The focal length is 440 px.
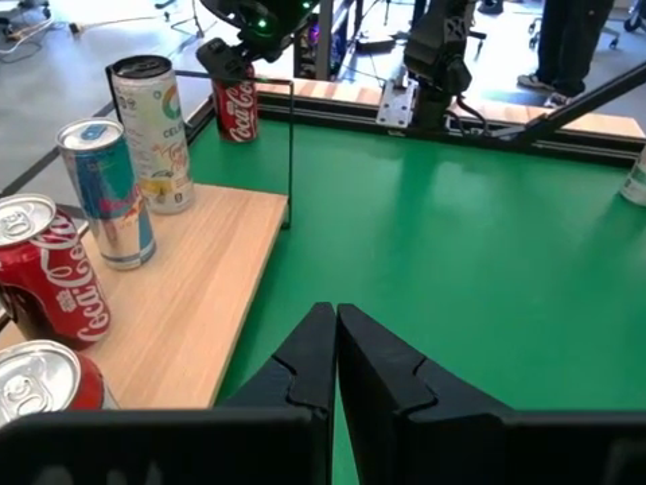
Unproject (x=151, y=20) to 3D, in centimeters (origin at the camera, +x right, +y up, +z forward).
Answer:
(-156.0, 200.7, 384.9)

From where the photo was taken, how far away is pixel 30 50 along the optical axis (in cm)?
332.1

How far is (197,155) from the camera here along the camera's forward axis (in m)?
0.665

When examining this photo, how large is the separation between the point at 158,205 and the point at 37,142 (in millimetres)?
2298

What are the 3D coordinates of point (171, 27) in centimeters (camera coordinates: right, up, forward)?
(-131.6, 186.0, 369.3)

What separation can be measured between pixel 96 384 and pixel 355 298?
29.7cm

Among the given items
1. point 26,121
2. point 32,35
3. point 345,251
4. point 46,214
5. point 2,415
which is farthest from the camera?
point 32,35

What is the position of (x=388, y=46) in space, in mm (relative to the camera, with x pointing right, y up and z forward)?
(421, 1279, 2888)

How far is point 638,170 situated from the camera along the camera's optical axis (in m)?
0.596

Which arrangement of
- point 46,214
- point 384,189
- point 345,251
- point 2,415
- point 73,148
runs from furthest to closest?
point 384,189 > point 345,251 > point 73,148 > point 46,214 > point 2,415

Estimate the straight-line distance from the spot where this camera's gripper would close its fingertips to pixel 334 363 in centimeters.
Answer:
3.3

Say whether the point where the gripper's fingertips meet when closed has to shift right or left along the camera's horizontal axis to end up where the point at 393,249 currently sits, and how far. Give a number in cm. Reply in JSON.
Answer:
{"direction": "right", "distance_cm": 8.0}

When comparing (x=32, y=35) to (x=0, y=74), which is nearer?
(x=0, y=74)

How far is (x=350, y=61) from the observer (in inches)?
109.45

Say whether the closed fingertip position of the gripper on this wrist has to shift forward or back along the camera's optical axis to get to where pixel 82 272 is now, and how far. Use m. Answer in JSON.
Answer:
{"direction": "forward", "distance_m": 0.198}

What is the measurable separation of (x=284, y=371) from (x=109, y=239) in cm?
37.2

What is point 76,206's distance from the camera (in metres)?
1.823

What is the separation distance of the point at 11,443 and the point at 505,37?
4253 mm

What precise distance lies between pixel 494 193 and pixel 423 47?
229 mm

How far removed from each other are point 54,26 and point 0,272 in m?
4.427

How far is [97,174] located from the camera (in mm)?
346

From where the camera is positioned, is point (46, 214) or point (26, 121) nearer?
point (46, 214)

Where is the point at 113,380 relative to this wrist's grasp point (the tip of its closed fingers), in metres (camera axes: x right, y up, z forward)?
(-0.162, -0.085, 0.209)

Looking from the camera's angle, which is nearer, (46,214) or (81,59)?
(46,214)

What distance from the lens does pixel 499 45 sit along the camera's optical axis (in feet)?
11.486

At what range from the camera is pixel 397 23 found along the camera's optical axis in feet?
10.481

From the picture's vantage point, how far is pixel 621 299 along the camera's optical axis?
48.3cm
